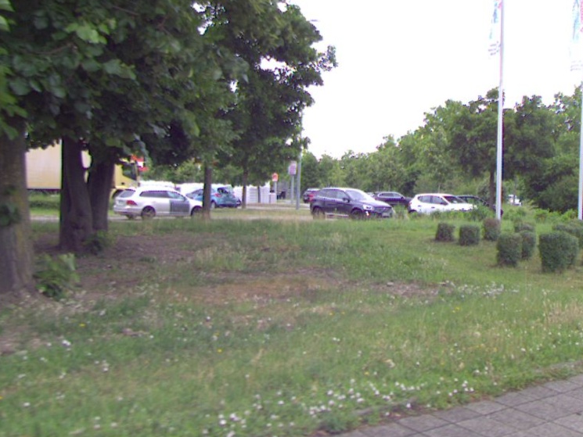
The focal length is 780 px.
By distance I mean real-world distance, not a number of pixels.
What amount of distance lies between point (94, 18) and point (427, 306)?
16.2 ft

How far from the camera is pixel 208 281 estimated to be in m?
11.8

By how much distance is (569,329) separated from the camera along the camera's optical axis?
23.5ft

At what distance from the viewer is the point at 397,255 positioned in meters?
15.4

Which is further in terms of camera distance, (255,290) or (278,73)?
(278,73)

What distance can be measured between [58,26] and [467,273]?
7966 mm

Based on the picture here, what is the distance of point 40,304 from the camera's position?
8.77 m

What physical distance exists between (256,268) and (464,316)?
5883 millimetres

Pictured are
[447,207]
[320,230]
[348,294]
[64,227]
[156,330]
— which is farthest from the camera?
[447,207]

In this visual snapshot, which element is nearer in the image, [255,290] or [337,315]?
[337,315]

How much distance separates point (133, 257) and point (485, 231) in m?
9.30

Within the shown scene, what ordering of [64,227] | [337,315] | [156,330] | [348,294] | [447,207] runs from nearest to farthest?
[156,330]
[337,315]
[348,294]
[64,227]
[447,207]

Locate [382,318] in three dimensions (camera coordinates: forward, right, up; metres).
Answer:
(8.06, 0.95, -1.00)

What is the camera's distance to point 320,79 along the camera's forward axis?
26824mm

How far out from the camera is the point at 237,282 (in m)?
11.6

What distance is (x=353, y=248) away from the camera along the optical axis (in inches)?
651

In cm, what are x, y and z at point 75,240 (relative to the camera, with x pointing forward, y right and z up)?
(1594, -433, -43)

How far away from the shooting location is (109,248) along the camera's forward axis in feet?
53.8

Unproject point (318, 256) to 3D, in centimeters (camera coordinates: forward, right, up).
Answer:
(1556, 57, -74)

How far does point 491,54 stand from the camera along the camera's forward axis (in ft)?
105

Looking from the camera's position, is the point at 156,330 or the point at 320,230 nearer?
the point at 156,330

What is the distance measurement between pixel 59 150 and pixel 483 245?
976 cm

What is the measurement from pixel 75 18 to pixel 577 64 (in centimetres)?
3166
